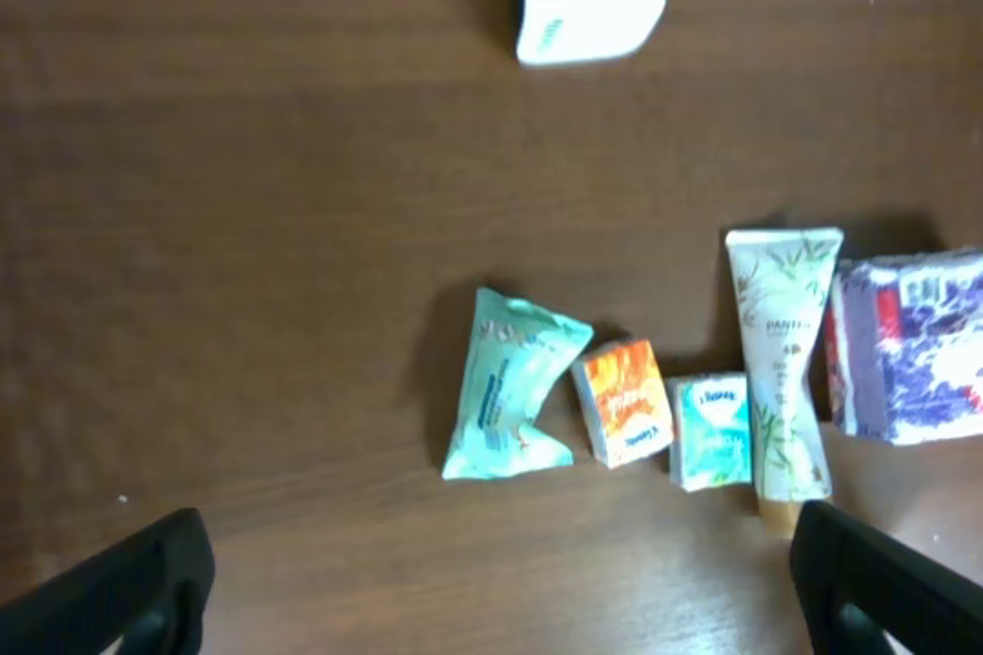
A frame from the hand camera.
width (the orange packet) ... 57 mm
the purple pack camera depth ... 387 mm
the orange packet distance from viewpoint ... 388 mm
